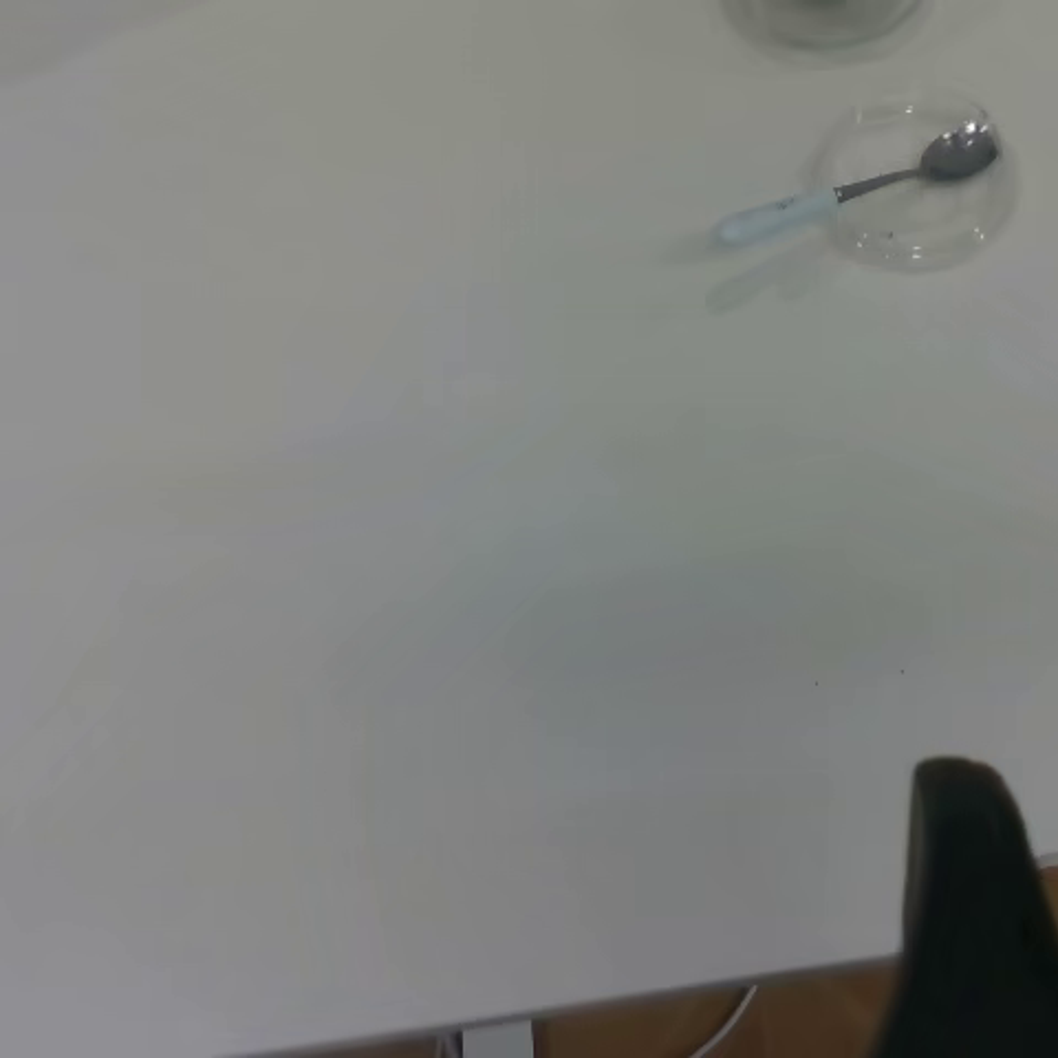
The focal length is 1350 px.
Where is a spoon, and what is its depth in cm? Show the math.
Location: (962, 153)
Opposite edges: (731, 244), (997, 138)
Size in the image = sqrt((997 - 731)^2 + (244 - 138)^2) = 286 px
True size ≈ 12.6 cm
Depth = focal length * true size / size in the image = 1350 * 12.6 / 286 = 59.5 cm
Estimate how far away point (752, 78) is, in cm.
61.4
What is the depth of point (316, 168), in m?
0.600
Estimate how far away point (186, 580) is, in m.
0.512
